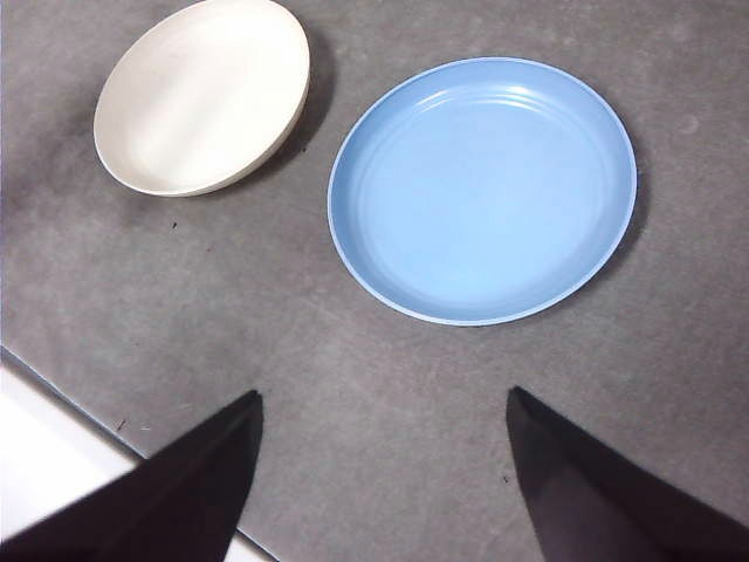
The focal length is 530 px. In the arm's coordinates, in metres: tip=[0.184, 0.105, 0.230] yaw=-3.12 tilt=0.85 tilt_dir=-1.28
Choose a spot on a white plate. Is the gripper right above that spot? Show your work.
White plate: pixel (201, 100)
Spot straight below the gripper: (489, 481)
Gap right in the image ≈ -0.221 m
Gap up in the image ≈ 0.316 m
Image right, in the arm's axes = (cos(yaw), sin(yaw)) = (cos(-3.12), sin(-3.12)) = (-1.000, -0.022)
Image up, in the arm's axes = (-sin(yaw), cos(yaw)) = (0.022, -1.000)
Move = gap right * image right + gap up * image up = -0.221 * (-1.000, -0.022) + 0.316 * (0.022, -1.000) = (0.228, -0.311) m
New position = tip + move = (0.184, 0.105) + (0.228, -0.311) = (0.412, -0.206) m
Distance to move = sqrt(0.228^2 + (-0.311)^2) = 0.386 m
Lined up (within 0.02 m)? 0.386 >= 0.02, so no
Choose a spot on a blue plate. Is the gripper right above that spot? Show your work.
Blue plate: pixel (482, 187)
Spot straight below the gripper: (489, 481)
Gap right in the image ≈ 0.013 m
Gap up in the image ≈ 0.191 m
Image right, in the arm's axes = (cos(yaw), sin(yaw)) = (cos(-3.12), sin(-3.12)) = (-1.000, -0.022)
Image up, in the arm's axes = (-sin(yaw), cos(yaw)) = (0.022, -1.000)
Move = gap right * image right + gap up * image up = 0.013 * (-1.000, -0.022) + 0.191 * (0.022, -1.000) = (-0.009, -0.191) m
New position = tip + move = (0.184, 0.105) + (-0.009, -0.191) = (0.175, -0.086) m
Distance to move = sqrt((-0.009)^2 + (-0.191)^2) = 0.191 m
Lined up (within 0.02 m)? 0.191 >= 0.02, so no
